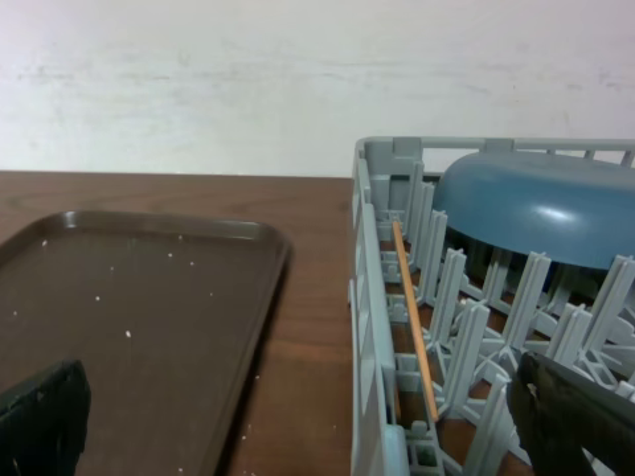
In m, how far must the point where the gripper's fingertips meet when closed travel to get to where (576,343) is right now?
0.220

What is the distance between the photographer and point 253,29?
52.7cm

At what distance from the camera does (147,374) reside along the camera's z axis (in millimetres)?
305

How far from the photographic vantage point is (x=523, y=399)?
0.091 meters

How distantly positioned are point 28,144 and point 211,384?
0.541 metres

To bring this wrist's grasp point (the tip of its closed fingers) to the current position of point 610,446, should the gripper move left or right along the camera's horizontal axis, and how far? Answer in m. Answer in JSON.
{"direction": "right", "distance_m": 0.052}

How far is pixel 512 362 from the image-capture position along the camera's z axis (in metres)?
0.302

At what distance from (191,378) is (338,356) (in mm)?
110

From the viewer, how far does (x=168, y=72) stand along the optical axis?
55.6 cm

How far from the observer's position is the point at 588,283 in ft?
1.120

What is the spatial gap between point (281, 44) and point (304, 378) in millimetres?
412

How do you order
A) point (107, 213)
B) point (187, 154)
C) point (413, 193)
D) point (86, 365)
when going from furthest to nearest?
1. point (187, 154)
2. point (107, 213)
3. point (413, 193)
4. point (86, 365)

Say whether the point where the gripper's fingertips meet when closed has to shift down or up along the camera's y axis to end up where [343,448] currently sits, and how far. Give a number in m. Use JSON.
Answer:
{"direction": "down", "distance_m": 0.095}

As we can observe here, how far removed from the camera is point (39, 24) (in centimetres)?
53.3

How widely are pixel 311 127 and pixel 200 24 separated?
190mm

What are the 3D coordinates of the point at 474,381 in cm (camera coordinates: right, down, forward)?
(10.2, 9.4, 28.7)

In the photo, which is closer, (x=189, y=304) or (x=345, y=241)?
(x=189, y=304)

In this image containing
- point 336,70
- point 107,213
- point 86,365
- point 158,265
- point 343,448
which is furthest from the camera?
point 336,70

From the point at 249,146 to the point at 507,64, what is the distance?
344mm

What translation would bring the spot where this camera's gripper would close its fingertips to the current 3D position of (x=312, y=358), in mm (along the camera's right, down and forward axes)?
(2, 57, 230)

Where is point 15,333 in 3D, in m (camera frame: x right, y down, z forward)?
(-0.248, 0.079, 0.336)

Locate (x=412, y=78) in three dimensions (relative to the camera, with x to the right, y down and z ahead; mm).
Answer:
(118, -201, 546)

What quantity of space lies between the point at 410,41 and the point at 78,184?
19.31 inches

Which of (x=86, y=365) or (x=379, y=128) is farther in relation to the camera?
(x=379, y=128)

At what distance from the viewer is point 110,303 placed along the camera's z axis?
371 mm

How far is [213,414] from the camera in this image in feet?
0.918

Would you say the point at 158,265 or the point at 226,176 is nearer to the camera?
the point at 158,265
